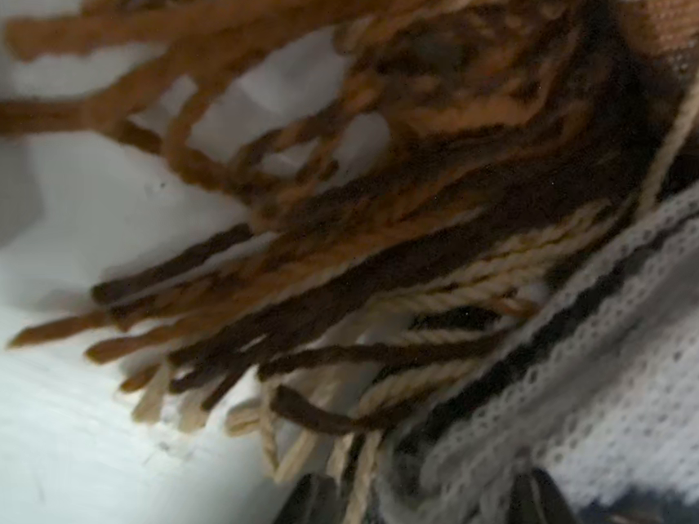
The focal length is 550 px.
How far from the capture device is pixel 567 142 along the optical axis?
110 mm

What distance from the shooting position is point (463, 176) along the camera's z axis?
0.348 ft

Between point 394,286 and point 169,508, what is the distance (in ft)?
0.22

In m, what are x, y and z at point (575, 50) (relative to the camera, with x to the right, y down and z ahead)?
(0.045, -0.039, 0.100)

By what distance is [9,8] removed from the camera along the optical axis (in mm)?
85

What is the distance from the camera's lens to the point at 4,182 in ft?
0.31

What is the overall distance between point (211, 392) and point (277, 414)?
15mm

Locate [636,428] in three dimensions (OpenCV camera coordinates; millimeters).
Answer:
(50, 27, 93)

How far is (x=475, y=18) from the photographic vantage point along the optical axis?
0.09m

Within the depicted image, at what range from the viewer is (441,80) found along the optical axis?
0.09m

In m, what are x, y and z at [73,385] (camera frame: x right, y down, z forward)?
(-0.050, 0.020, 0.114)

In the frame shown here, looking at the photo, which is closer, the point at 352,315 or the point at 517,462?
the point at 517,462

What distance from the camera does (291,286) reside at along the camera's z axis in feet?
0.36

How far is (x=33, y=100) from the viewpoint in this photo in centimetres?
8.9

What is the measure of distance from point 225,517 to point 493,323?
0.07 m

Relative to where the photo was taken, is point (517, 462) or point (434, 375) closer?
point (517, 462)

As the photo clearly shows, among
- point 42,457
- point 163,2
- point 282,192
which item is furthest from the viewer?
point 42,457

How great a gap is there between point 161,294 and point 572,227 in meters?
0.09

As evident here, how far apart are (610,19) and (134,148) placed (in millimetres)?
91

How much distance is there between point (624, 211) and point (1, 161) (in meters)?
0.12

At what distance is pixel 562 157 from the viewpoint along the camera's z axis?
0.366 ft

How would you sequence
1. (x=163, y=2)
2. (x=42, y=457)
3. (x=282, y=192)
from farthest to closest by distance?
(x=42, y=457) → (x=282, y=192) → (x=163, y=2)
